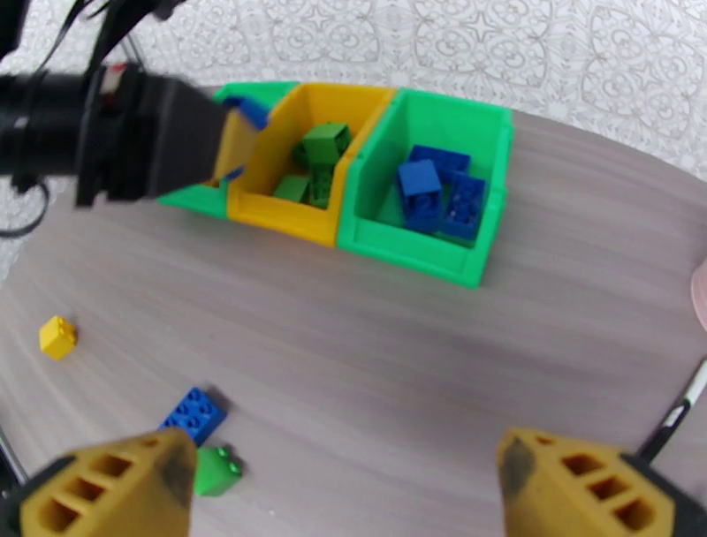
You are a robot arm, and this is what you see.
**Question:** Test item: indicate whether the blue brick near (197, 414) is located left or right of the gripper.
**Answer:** Left.

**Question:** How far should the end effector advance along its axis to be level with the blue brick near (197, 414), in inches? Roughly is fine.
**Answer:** 5 inches.

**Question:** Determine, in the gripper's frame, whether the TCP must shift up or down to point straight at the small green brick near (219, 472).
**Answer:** Down.

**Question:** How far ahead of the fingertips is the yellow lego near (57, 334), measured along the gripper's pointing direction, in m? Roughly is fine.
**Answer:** 0.18 meters.

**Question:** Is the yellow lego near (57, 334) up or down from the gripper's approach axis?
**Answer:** Down.

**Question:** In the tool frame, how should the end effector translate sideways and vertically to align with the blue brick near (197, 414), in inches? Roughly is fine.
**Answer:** Left: 5 inches and down: 5 inches.

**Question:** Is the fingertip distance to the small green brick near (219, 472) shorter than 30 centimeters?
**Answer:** Yes.

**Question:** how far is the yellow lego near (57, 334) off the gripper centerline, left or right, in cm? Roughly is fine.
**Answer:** Left: 33 centimeters.

